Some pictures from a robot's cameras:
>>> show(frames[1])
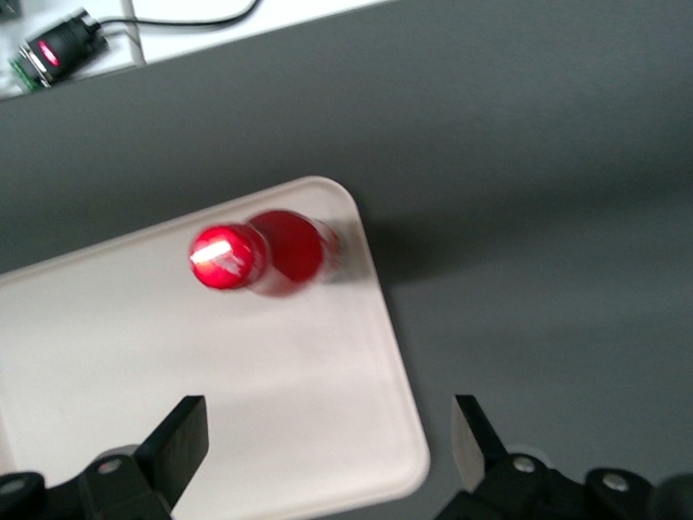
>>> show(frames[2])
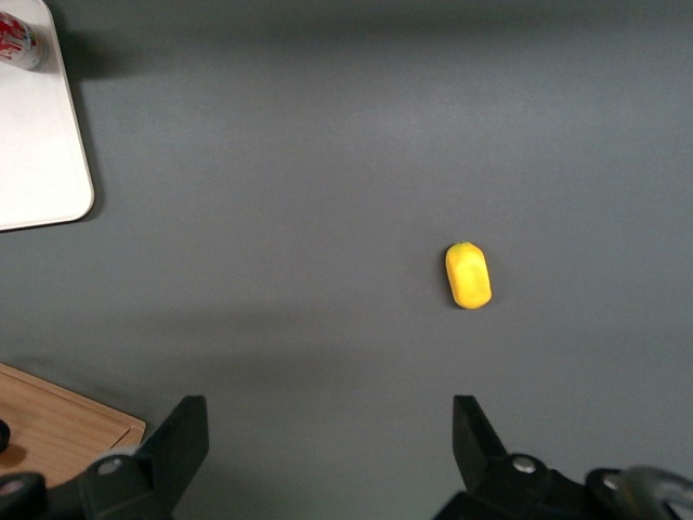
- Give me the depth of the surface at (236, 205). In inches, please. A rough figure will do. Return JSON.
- {"answer_in": 20}
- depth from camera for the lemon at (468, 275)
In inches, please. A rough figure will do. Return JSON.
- {"answer_in": 19}
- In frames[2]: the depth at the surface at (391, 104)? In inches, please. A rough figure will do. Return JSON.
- {"answer_in": 19}
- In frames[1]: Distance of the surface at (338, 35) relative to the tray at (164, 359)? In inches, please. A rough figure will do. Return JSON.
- {"answer_in": 12}
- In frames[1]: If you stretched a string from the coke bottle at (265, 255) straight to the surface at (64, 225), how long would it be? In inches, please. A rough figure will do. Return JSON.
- {"answer_in": 11}
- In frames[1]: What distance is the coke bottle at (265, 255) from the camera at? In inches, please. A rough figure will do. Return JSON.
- {"answer_in": 7}
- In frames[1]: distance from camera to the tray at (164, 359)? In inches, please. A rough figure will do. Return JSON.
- {"answer_in": 14}
